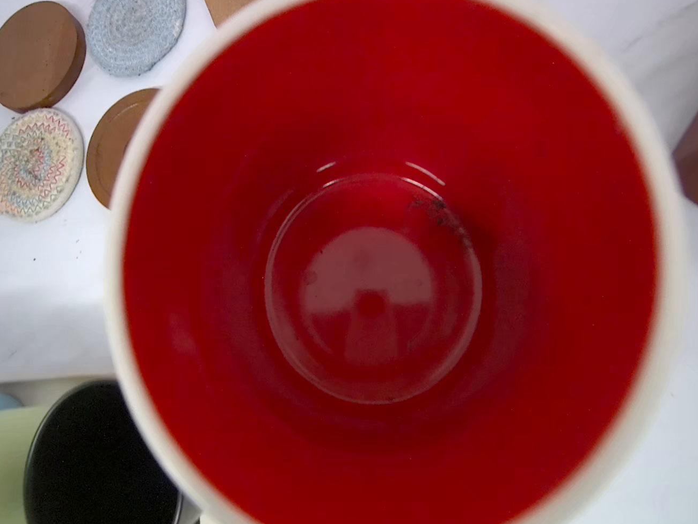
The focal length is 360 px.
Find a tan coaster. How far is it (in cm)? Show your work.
Pixel: (37, 52)
Endpoints: (2, 105), (68, 11)
Size in the image = √((68 - 2)² + (105 - 11)²) = 115 px
Real size ≈ 10.6 cm
Depth = focal length · real size / size in the image = 360 · 10.6 / 115 = 33.2 cm
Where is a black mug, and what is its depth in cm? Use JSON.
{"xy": [108, 511], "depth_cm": 20.6}
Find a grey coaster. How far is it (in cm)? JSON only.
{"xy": [137, 16], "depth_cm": 33.9}
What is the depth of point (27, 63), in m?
0.350
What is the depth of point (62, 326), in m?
0.310
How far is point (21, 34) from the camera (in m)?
0.357
